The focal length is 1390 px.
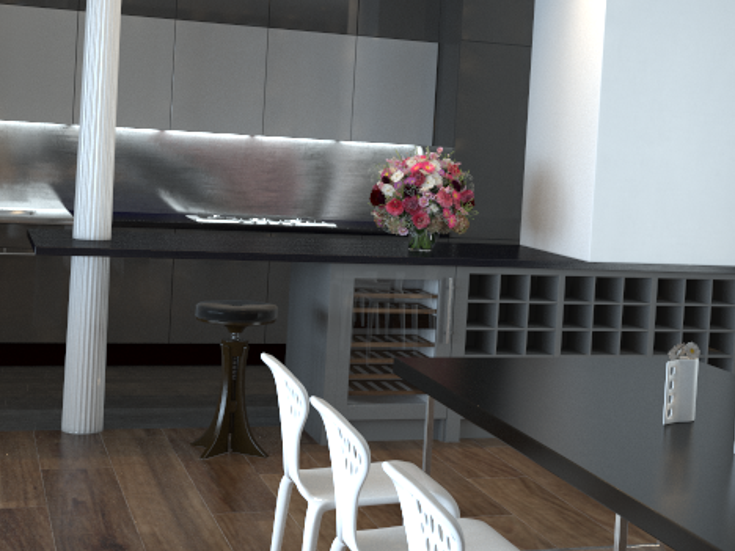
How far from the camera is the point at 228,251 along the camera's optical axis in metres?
6.64

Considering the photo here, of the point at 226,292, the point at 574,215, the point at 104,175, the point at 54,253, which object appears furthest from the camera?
the point at 226,292

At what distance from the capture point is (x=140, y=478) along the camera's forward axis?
6.16 m

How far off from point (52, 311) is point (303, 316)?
6.75ft

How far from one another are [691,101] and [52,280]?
157 inches

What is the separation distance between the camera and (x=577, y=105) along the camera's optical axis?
24.0 ft

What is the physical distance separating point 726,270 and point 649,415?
11.1 ft

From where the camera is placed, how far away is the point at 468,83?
30.3ft

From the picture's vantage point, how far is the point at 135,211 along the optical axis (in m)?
9.54

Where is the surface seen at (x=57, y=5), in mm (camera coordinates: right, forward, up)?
(-1927, 8904, 1694)

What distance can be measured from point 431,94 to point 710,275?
9.55 ft

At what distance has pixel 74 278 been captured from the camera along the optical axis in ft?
22.7

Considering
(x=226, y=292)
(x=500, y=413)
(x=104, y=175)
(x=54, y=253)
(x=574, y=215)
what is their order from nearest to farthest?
(x=500, y=413)
(x=54, y=253)
(x=104, y=175)
(x=574, y=215)
(x=226, y=292)

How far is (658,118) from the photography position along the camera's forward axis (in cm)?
715

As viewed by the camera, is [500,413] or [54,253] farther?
[54,253]

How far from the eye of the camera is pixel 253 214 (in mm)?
9547

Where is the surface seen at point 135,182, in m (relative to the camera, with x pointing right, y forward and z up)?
(-1.53, 9.52, 0.63)

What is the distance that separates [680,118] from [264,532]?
3241mm

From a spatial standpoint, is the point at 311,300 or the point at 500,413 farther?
the point at 311,300

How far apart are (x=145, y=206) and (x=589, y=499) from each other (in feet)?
14.8

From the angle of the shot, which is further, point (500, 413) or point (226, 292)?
point (226, 292)

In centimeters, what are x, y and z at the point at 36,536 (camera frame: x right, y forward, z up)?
(-118, 528, -94)

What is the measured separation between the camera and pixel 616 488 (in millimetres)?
3271
